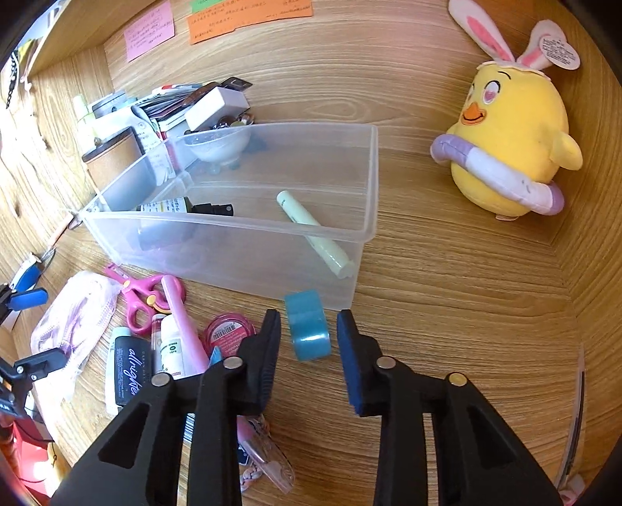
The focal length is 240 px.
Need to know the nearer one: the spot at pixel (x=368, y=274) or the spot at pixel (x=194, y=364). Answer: The spot at pixel (x=194, y=364).
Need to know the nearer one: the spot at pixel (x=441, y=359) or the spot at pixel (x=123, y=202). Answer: The spot at pixel (x=441, y=359).
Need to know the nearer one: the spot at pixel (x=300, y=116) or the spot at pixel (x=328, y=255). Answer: The spot at pixel (x=328, y=255).
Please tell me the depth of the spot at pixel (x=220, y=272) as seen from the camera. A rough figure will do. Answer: ~6 in.
